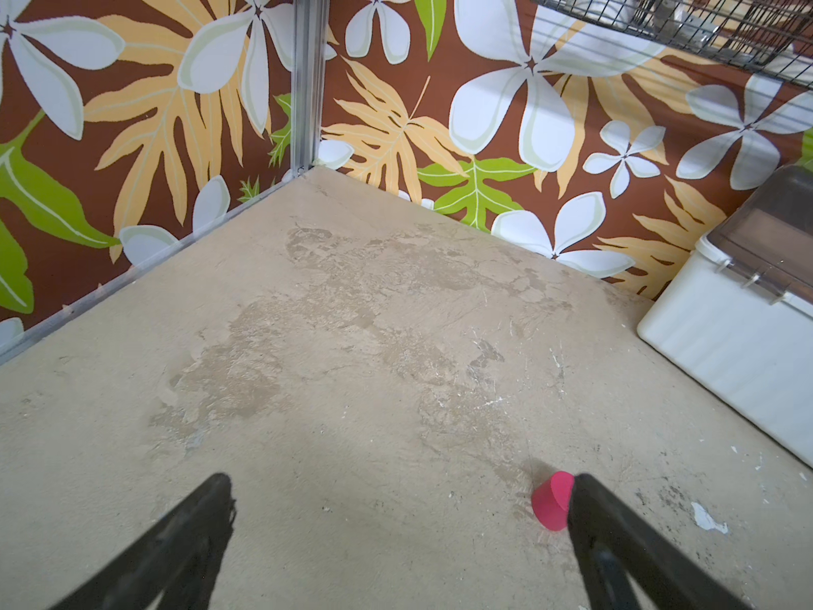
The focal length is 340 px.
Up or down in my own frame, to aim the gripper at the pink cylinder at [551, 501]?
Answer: down
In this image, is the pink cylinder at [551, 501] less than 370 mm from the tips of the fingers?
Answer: yep
